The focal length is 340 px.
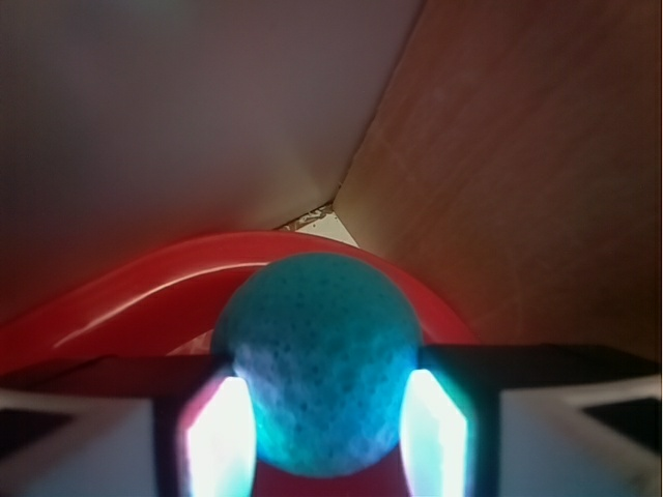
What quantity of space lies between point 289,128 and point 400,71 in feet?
0.086

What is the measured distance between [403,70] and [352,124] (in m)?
0.018

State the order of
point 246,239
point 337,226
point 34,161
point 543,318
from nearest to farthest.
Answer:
1. point 34,161
2. point 543,318
3. point 246,239
4. point 337,226

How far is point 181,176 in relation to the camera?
65 mm

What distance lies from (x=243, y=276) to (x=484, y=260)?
0.057 meters

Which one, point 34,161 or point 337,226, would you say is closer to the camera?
point 34,161

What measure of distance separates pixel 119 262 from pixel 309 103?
55 millimetres

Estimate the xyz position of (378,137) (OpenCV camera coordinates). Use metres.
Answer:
(0.016, -0.029, 0.086)

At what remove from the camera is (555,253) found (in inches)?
2.30

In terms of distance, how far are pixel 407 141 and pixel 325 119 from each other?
0.019 metres

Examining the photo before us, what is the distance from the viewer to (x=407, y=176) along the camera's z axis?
3.25 inches

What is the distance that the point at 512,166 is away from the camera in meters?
0.058

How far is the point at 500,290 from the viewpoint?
0.073 metres

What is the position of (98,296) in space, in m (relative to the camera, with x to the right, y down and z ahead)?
(-0.048, 0.010, 0.074)

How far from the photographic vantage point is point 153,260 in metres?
0.081

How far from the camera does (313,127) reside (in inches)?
2.98

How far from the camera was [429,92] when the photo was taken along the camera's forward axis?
0.066m

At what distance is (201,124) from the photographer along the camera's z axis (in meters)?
0.057

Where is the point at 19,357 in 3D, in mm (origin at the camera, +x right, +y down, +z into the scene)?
(-61, 22, 65)

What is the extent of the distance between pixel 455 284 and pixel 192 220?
2.59 inches

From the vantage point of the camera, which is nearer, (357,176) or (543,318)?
(543,318)

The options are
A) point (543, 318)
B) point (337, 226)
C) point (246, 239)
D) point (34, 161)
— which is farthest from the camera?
point (337, 226)
